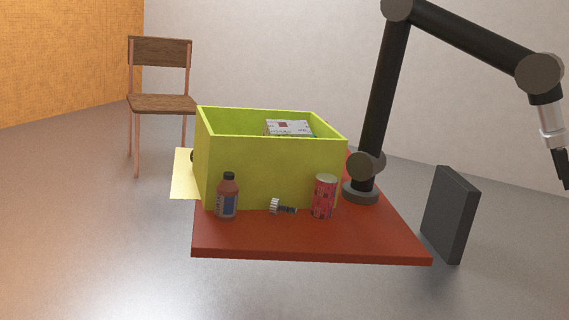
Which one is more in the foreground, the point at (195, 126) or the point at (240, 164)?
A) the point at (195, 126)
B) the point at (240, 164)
B)

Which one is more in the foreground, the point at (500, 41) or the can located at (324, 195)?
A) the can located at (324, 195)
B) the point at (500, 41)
B)

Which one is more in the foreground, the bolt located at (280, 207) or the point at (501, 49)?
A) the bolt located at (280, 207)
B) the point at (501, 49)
B)

